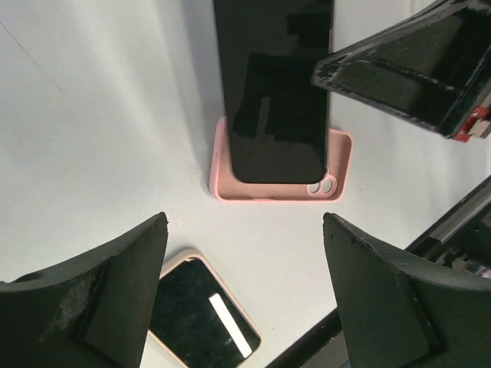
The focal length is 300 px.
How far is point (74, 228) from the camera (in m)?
0.216
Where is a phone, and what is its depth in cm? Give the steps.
Location: (198, 322)
Edges: (161, 345), (230, 293)
Size in the image = √((230 − 161)² + (345 − 293)²) = 86 px
Real size ≈ 7.5 cm
Distance = focal length × real size / size in the image = 300 × 7.5 / 86 = 26.2 cm
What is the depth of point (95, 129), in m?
0.207
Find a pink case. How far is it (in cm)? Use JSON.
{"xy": [225, 187], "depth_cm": 26.2}
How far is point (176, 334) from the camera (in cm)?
26.6
